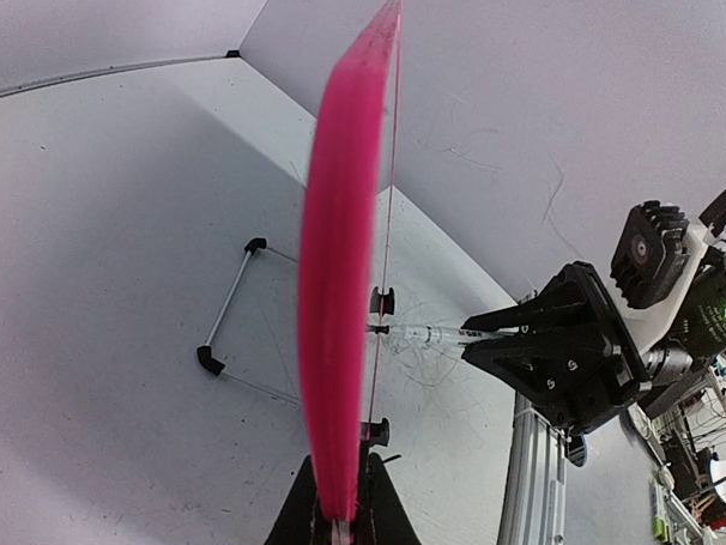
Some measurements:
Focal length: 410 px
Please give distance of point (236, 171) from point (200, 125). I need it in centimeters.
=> roughly 9.0 centimeters
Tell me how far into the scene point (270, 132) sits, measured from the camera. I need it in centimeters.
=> roughly 56.1 centimeters
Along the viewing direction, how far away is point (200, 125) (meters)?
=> roughly 0.468 meters
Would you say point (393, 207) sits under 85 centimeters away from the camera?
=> yes
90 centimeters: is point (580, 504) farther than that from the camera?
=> no
